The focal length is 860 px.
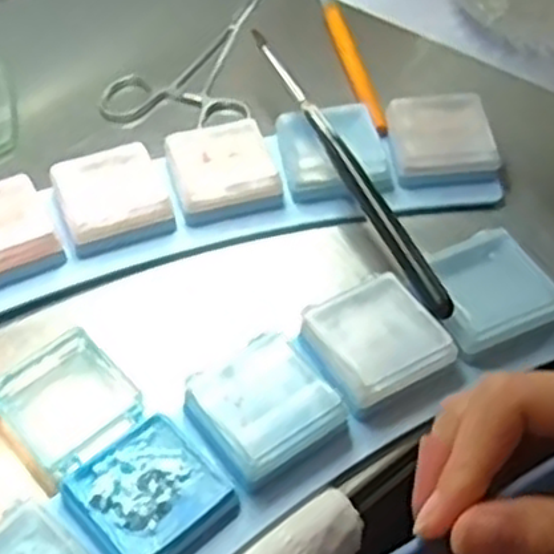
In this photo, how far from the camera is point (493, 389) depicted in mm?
232

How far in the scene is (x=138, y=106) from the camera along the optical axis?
40.1 centimetres

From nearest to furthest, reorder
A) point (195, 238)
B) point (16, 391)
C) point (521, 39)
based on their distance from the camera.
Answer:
1. point (16, 391)
2. point (195, 238)
3. point (521, 39)

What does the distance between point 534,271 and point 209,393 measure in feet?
0.418

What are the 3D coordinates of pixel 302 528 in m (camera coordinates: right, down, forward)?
(0.008, 0.080, 0.273)

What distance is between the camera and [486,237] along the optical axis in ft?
1.096

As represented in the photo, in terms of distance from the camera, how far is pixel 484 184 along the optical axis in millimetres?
361

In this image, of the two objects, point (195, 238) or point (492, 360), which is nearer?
point (492, 360)

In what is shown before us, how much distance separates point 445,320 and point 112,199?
0.137m

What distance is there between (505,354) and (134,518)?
145 mm

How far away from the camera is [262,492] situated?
0.279 m

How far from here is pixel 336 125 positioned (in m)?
0.378

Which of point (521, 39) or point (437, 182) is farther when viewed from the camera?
point (521, 39)

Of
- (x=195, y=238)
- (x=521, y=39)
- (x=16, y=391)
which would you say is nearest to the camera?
(x=16, y=391)

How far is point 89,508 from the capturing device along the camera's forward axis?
26.2 centimetres

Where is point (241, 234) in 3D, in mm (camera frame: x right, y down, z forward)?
(-15, -17, 351)

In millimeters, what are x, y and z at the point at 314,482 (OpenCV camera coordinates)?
(12, 67, 282)

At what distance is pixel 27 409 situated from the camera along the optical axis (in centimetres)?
29.7

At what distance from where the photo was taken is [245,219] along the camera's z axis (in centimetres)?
35.3

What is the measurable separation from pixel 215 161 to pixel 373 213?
71mm

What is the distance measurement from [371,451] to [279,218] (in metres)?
0.109

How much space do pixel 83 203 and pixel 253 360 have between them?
10.0 centimetres

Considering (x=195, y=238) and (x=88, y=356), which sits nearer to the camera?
(x=88, y=356)
